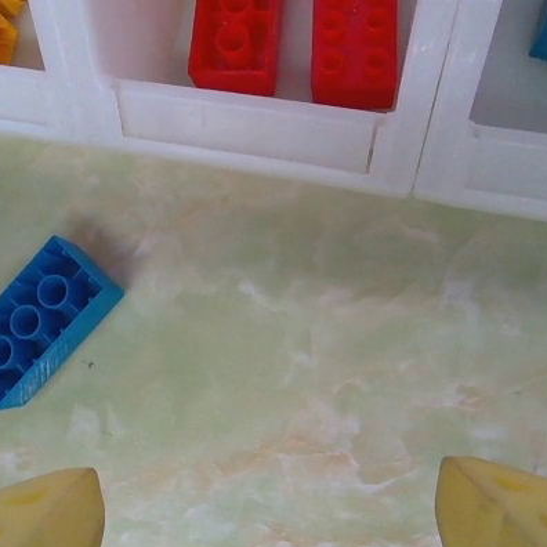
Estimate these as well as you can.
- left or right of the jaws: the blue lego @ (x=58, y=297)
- Left.
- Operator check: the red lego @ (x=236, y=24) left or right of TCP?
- Left.
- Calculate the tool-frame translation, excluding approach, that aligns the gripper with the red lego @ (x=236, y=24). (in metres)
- Left: 0.010 metres, up: 0.074 metres.
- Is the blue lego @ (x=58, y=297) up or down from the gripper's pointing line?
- Down.
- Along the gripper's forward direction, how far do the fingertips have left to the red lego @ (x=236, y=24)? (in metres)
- 0.161 metres.
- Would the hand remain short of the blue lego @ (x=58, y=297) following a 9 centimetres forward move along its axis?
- Yes.
